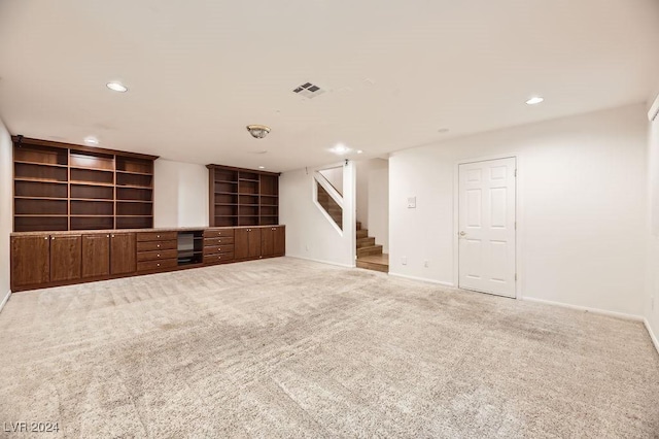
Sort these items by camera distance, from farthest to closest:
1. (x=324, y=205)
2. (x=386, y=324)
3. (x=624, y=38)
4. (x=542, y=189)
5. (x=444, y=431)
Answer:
(x=324, y=205) > (x=542, y=189) > (x=386, y=324) > (x=624, y=38) > (x=444, y=431)

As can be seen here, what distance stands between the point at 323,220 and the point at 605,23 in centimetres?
567

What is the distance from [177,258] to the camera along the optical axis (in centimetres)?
608

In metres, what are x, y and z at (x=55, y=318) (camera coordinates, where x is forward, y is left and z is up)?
(3.17, 3.09, -1.12)

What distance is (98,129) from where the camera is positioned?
4.05 meters

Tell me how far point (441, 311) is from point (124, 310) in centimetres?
387

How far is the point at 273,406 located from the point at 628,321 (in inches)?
155

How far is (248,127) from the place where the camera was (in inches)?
152

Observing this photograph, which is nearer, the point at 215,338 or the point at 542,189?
the point at 215,338

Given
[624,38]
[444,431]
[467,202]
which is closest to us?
[444,431]

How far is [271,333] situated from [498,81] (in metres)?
3.22

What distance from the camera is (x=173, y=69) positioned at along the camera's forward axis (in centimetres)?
237

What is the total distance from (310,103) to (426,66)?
128 cm

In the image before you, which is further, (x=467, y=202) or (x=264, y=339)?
(x=467, y=202)

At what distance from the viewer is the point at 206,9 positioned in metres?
1.68

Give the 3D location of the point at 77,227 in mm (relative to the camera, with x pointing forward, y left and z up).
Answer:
(5352, 4785, -147)

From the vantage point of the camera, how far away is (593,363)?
7.39 feet

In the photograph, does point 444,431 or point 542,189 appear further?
point 542,189

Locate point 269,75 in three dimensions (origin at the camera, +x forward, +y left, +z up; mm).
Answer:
(2488, 532, 1269)

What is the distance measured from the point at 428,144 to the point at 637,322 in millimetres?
3454

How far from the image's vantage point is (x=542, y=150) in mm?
3736

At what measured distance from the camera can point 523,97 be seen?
2943 millimetres

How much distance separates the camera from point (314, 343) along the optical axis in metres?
2.58
